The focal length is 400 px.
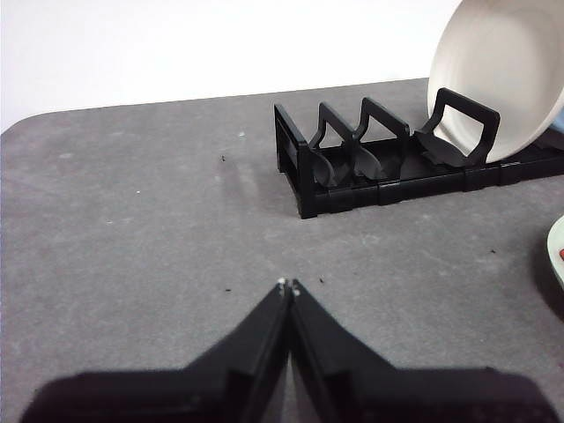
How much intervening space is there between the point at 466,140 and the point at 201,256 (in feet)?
1.085

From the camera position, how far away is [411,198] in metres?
0.406

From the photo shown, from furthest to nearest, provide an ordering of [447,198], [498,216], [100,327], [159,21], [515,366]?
[159,21]
[447,198]
[498,216]
[100,327]
[515,366]

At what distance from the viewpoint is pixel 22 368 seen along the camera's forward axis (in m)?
0.254

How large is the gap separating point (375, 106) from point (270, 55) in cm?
35.8

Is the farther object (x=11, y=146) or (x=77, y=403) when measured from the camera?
(x=11, y=146)

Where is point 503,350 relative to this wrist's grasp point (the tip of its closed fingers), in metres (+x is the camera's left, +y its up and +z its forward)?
(-0.134, -0.059, 0.118)

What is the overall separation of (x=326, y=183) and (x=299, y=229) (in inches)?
2.28

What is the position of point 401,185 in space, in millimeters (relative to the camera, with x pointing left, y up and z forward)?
(-112, 26, 398)

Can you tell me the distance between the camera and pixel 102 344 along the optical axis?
0.268m

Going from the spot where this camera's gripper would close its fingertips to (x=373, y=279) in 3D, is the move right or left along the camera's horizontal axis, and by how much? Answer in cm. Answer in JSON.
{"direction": "right", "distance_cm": 6.5}

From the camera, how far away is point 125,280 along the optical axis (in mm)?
320

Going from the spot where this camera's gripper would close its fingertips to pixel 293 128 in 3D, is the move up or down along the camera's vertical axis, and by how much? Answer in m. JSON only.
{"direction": "up", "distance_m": 0.107}

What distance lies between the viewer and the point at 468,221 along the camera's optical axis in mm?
368

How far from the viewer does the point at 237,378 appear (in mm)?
62

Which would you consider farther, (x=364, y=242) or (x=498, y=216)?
(x=498, y=216)

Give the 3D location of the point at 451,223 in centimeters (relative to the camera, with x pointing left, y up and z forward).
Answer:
(-14.9, -1.0, 36.6)

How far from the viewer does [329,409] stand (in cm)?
7.0

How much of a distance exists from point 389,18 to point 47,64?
0.590m

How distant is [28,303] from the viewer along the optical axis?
0.990 feet

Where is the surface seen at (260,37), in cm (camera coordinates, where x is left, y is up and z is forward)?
(4.9, 30.3, 69.7)

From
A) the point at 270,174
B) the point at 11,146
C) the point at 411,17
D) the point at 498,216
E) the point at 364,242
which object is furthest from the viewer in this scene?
the point at 411,17

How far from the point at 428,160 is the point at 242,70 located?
1.339 feet

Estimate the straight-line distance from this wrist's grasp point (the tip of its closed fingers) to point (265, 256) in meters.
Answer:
0.207

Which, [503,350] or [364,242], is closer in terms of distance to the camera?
[503,350]

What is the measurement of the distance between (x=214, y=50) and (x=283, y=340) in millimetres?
678

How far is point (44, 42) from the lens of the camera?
0.645 metres
